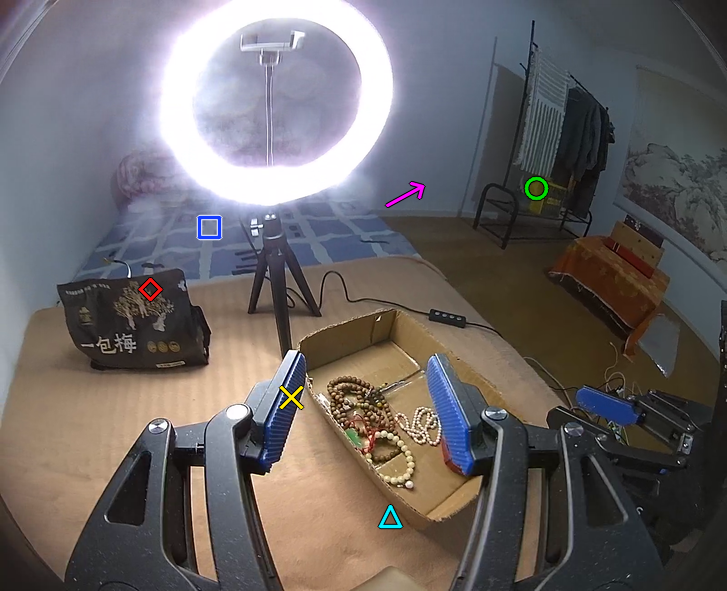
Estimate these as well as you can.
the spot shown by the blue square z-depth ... 730 mm.
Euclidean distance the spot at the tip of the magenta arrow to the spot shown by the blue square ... 1505 mm.
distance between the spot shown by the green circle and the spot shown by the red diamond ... 2238 mm.
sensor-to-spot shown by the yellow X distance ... 98 mm.
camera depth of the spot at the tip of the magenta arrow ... 1842 mm.
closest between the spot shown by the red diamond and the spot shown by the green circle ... The spot shown by the red diamond.
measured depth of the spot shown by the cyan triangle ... 215 mm.
